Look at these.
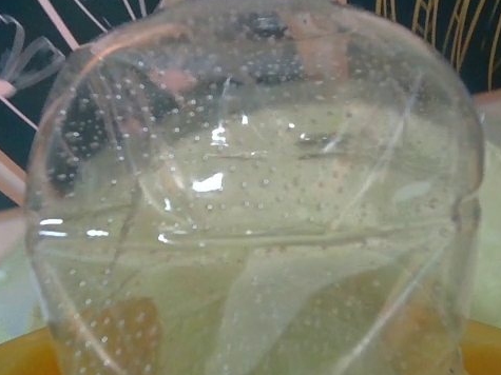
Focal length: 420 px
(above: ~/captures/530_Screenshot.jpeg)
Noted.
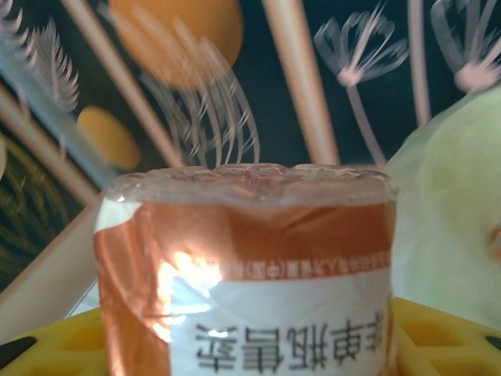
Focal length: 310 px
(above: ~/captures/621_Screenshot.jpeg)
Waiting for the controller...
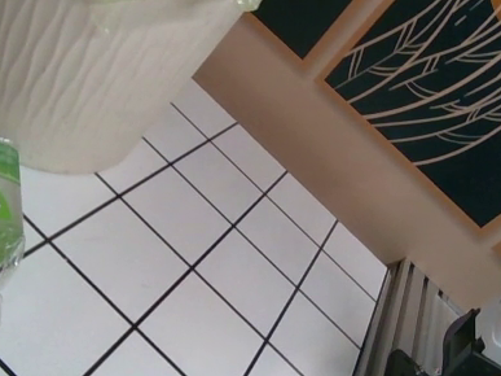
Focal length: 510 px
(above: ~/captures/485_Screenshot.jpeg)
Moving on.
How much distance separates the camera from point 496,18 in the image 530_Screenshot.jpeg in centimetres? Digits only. 36.3
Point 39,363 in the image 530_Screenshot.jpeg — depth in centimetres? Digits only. 6.9
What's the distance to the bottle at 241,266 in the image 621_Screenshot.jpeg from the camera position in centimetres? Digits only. 5.1
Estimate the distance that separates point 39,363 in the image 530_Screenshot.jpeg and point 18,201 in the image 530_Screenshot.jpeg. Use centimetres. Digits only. 47.7
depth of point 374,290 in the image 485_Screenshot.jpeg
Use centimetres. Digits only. 67.5
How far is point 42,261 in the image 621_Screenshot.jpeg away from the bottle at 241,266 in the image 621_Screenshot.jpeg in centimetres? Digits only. 83.7
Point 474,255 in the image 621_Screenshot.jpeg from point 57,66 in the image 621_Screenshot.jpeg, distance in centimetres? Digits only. 76.7
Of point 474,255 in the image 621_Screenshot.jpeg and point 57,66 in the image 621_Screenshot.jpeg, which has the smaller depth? point 474,255 in the image 621_Screenshot.jpeg
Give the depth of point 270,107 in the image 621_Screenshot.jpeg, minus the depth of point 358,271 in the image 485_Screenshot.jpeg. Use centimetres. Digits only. -16.5
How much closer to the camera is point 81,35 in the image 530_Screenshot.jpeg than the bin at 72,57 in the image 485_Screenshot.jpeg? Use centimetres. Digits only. 6.0
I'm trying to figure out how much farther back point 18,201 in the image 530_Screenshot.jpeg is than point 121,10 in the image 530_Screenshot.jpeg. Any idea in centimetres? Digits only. 17.4
